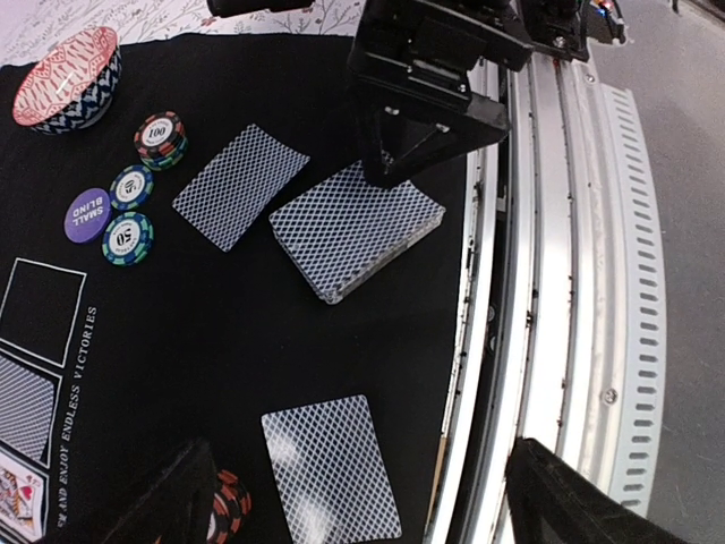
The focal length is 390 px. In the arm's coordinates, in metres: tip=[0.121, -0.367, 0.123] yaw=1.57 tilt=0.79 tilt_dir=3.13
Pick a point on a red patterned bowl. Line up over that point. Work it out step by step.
Red patterned bowl: pixel (64, 95)
Spot straight below the gripper: (360, 432)
Error right in the image ~ -0.291 m
Error up in the image ~ 0.271 m
Image right, in the arm's axes = (cos(yaw), sin(yaw)) = (cos(1.57), sin(1.57)) = (0.001, 1.000)
Image up, in the arm's axes = (-sin(yaw), cos(yaw)) = (-1.000, 0.001)
Move = error right * image right + error up * image up = -0.291 * (0.001, 1.000) + 0.271 * (-1.000, 0.001) = (-0.271, -0.291) m
Target = tip + move = (0.121, -0.367) + (-0.271, -0.291) = (-0.150, -0.658) m
Distance to move = sqrt((-0.271)**2 + (-0.291)**2) = 0.398 m
Already lined up (within 0.02 m)? 0.398 >= 0.02, so no
